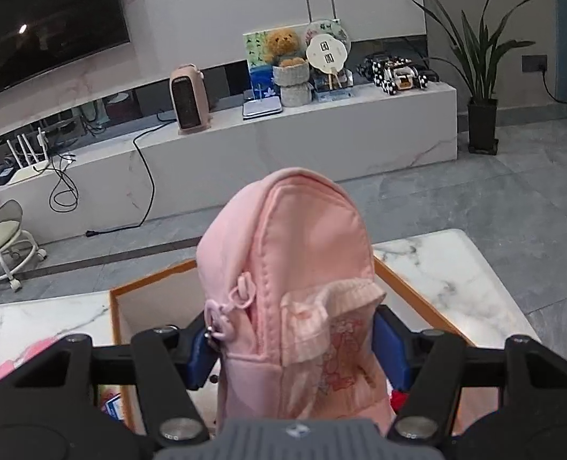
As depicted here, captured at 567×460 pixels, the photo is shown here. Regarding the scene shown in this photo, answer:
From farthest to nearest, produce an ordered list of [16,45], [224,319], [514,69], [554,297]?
[514,69] > [16,45] > [554,297] > [224,319]

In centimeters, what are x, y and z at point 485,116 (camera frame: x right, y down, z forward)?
(83.4, -46.5, 146.3)

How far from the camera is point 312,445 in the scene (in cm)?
5.4

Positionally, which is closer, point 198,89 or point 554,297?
point 554,297

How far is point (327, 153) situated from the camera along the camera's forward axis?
1483mm

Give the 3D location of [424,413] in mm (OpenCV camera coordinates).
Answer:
(24, 32, 62)

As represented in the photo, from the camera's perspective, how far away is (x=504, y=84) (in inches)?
64.91

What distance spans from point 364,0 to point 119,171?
118.5 cm

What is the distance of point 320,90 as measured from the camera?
145.1cm

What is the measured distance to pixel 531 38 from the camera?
59.70 inches

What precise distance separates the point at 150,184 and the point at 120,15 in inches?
26.63

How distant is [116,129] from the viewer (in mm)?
1627

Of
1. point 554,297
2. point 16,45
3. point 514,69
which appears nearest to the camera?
point 554,297

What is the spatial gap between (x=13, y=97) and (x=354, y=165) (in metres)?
1.558

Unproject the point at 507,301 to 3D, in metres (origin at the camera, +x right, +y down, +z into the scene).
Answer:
(0.241, 0.079, 0.382)

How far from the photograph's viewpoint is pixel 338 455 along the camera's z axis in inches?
2.04

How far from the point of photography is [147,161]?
142.9 centimetres

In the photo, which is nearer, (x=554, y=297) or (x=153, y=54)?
(x=554, y=297)

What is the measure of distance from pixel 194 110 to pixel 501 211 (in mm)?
1115

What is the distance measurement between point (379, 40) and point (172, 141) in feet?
3.091

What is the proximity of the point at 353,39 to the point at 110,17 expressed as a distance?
0.981m

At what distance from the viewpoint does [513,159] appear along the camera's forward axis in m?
1.465

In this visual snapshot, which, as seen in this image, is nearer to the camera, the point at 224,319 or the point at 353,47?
the point at 224,319
